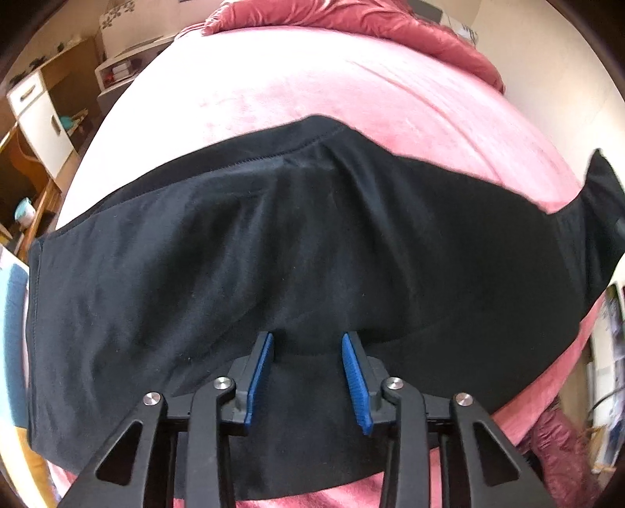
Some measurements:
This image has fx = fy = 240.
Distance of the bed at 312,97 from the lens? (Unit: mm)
The depth of the bed at 312,97 is 252 mm.
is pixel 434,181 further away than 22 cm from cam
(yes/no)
No
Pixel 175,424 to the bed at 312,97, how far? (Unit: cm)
As the crow flies, pixel 175,424 to the bed at 312,97 is 34.3 cm.
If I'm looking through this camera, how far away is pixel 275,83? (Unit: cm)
From where the picture was taken, pixel 275,83 is about 26.5 cm away.
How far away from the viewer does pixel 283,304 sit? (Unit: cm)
In this image, the depth of pixel 283,304 is roughly 12.5 cm.
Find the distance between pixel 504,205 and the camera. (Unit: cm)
In this image, the depth of pixel 504,205 is roughly 16.3 cm.
